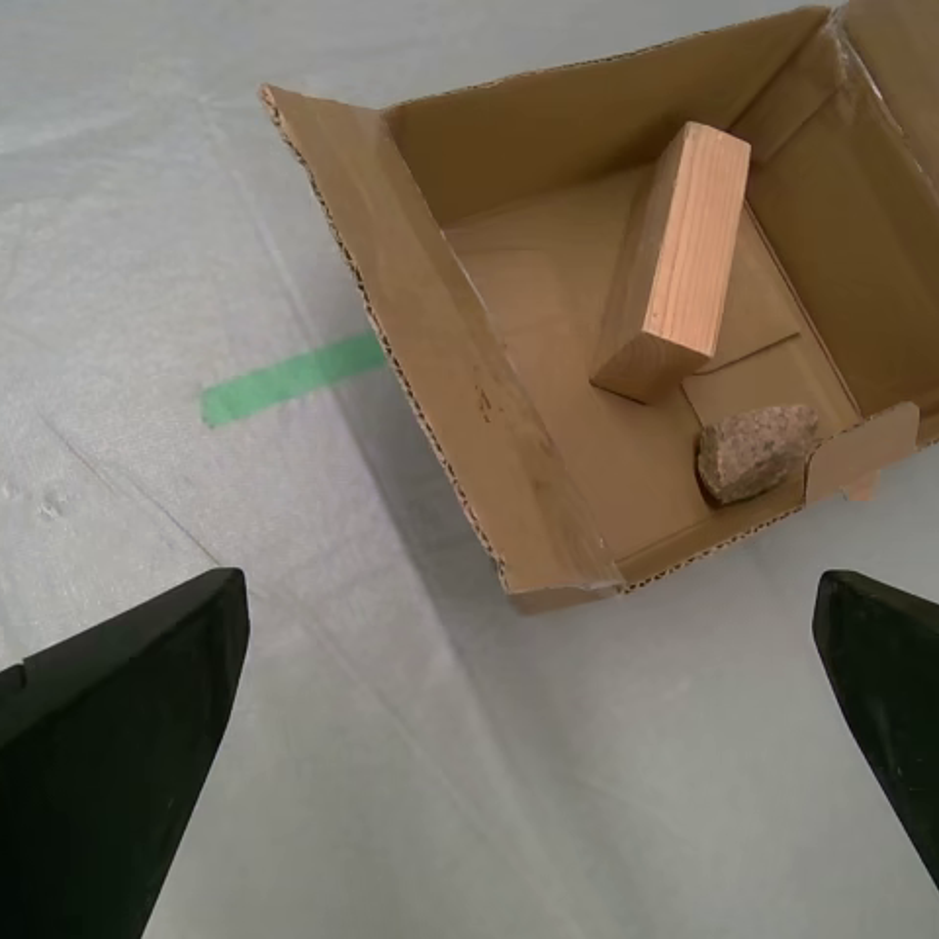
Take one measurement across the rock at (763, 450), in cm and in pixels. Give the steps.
Physical size ≈ 6.2 cm
Endpoints: (699, 467), (813, 438)
Size in the image = √((813 - 699)² + (467 - 438)²) = 118 px
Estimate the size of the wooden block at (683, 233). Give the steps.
Physical size ≈ 13.9 cm
Endpoints: (642, 401), (710, 128)
Size in the image = √((710 - 642)² + (401 - 128)²) = 281 px
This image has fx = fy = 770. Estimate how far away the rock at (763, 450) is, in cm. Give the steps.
Distance from the camera = focal length · physical size / size in the image = 770 · 6.2 / 118 = 40.5 cm
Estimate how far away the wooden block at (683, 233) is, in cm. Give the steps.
Distance from the camera = focal length · physical size / size in the image = 770 · 13.9 / 281 = 38.1 cm
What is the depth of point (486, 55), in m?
0.45
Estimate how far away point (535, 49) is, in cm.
45.4
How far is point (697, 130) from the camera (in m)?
0.38
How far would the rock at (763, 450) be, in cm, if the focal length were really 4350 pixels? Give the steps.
Distance from the camera = focal length · physical size / size in the image = 4350 · 6.2 / 118 = 228.6 cm
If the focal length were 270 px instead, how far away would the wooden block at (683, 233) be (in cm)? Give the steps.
Distance from the camera = focal length · physical size / size in the image = 270 · 13.9 / 281 = 13.4 cm
